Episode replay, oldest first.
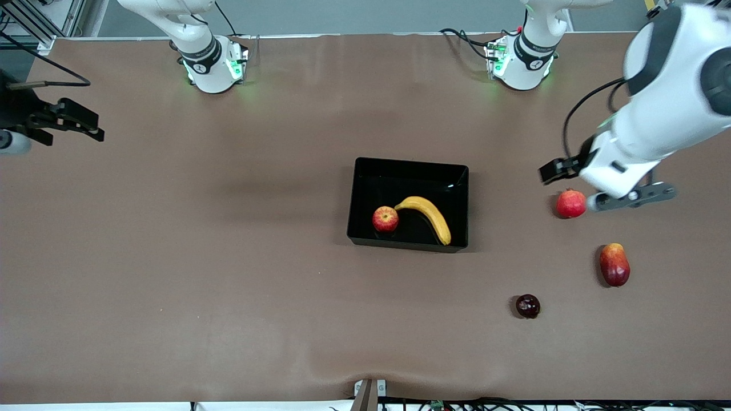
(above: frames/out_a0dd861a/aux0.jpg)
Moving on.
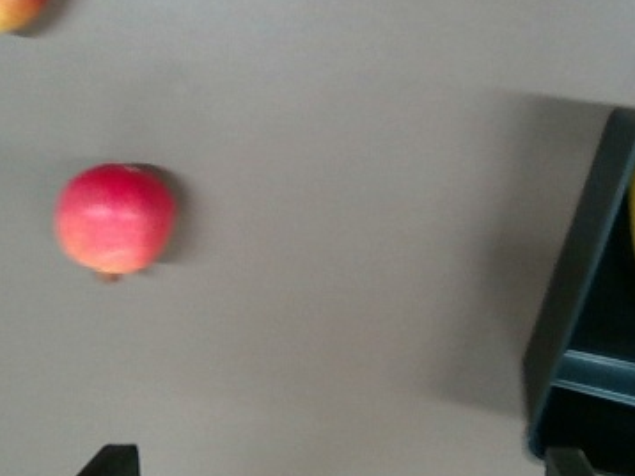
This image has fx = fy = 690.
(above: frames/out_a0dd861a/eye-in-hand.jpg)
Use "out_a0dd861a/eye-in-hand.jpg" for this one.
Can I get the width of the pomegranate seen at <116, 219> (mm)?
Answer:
roughly 82 mm
